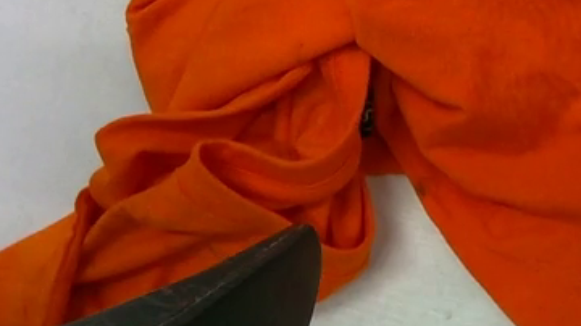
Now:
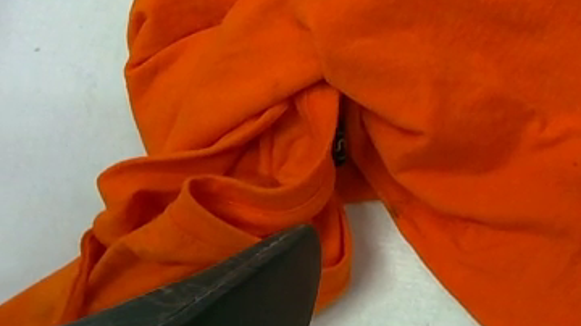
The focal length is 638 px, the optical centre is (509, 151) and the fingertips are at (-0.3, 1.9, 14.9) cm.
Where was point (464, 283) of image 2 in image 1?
[493, 270]
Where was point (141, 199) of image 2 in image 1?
[143, 159]
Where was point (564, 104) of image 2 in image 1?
out of view
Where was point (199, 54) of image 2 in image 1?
[211, 1]
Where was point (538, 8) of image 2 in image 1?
out of view
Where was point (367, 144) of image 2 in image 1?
[395, 114]
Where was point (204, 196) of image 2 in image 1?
[214, 163]
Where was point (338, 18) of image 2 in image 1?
out of view
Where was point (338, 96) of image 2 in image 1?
[369, 61]
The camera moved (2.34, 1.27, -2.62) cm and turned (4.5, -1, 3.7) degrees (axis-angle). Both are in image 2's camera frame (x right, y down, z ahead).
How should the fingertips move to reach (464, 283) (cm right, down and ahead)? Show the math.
Same point in image 1: (493, 270)
Lens distortion: small
With the camera's turn undone = (493, 270) rotated by (-4.5, 1, -3.7) degrees = (513, 323)
Disparity in x = 513 - 464 = 49 px
Pixels from centre = 513 - 509 = 4 px
Depth = (focal length × move right - pixels from centre × move ahead) / disparity = (638 × 2.34 - 4 × (-2.62)) / 49 = (1492.92 - (-10.48)) / 49 = 1503.4 / 49 = 30.7 cm
Right of the camera = (x - centre x) × depth / focal length = (464 - 509) × 30.7 / 638 = -2.2 cm
Down from the camera = (y - centre y) × depth / focal length = (283 - 151) × 30.7 / 638 = 6.4 cm
From the fingertips = (right, down, depth) - fingertips = (-2.2, 6.4, 30.7) - (-0.3, 1.9, 14.9) = (-1.9, 4.5, 15.8) cm
Between the fingers? no
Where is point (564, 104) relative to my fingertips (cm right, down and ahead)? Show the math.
Same point in image 1: out of view, so can't triangulate
Depth ≈ 31.7 cm
Right of the camera = (x - centre x) × depth / focal length = (564 - 509) × 31.7 / 638 = 2.7 cm
Down from the camera = (y - centre y) × depth / focal length = (104 - 151) × 31.7 / 638 = -2.3 cm
From the fingertips = (right, down, depth) - fingertips = (2.7, -2.3, 31.7) - (-0.3, 1.9, 14.9) = (3.0, -4.2, 16.8) cm
Between the fingers? no
